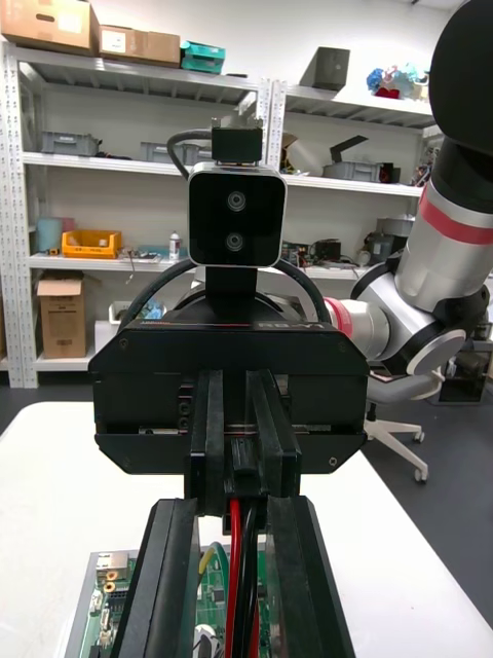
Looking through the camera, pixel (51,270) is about 241 cm away.
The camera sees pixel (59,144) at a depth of 213 cm.
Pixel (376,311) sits 40 cm from the camera.
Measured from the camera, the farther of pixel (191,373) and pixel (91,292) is pixel (91,292).
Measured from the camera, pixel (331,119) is 269 cm away.
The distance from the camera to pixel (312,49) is 249 cm.
